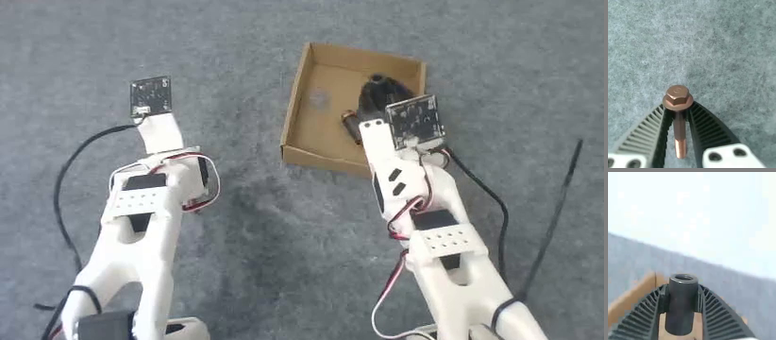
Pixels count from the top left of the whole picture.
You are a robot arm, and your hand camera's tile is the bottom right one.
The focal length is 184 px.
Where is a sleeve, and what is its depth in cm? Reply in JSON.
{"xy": [681, 310], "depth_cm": 11.6}
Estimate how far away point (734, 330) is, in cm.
8.2
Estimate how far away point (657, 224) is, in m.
0.400
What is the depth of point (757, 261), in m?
0.386
